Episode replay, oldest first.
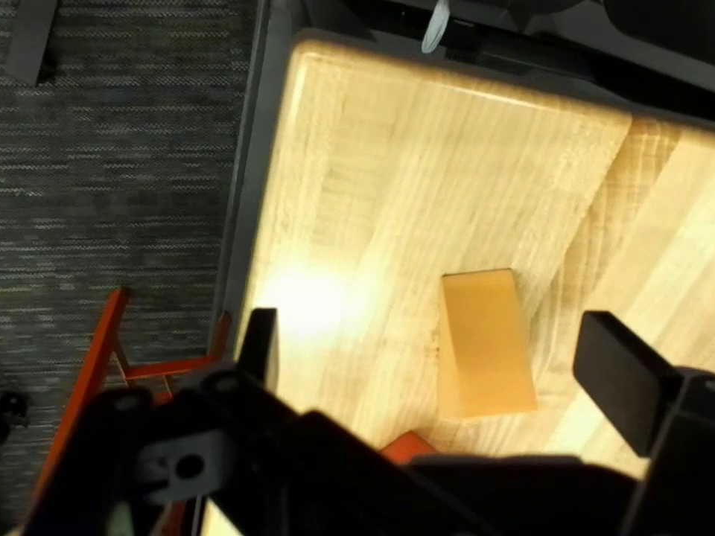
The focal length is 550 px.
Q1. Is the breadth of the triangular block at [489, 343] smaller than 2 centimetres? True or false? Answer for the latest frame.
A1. False.

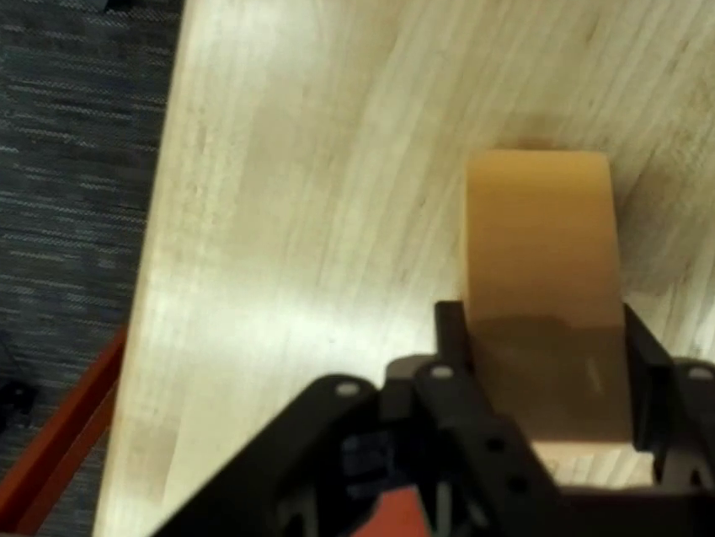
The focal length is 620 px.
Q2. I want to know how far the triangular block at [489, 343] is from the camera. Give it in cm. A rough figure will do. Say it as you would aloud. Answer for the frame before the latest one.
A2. Twenty-eight centimetres.

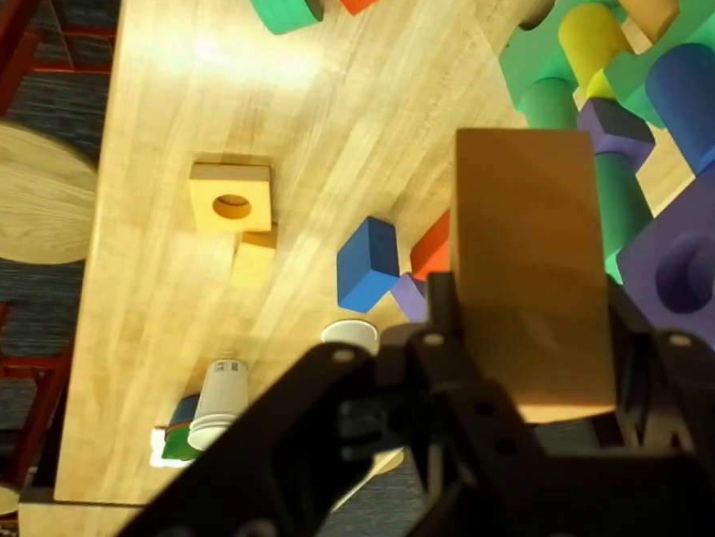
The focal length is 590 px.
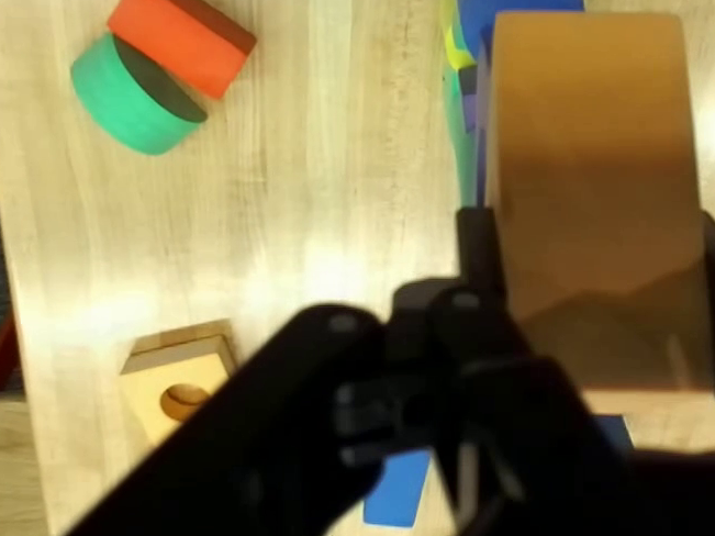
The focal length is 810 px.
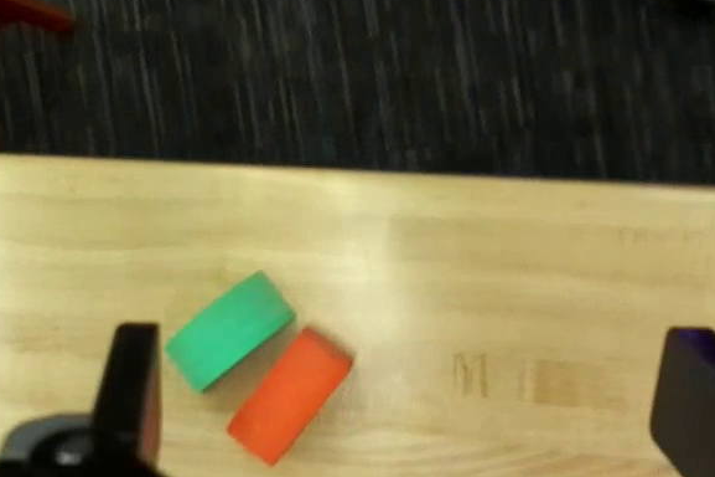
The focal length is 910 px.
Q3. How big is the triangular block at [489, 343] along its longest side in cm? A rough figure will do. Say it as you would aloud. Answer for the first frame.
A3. Seven centimetres.

